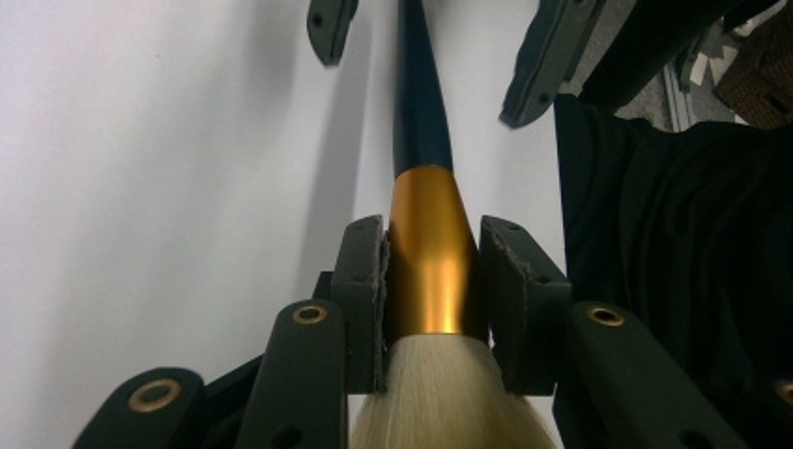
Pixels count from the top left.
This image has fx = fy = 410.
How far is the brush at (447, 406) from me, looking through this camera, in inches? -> I'd estimate 2.4 in.
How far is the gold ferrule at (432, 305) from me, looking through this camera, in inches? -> I'd estimate 2.9 in.
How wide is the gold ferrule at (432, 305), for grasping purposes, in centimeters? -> About 1.7 cm across.
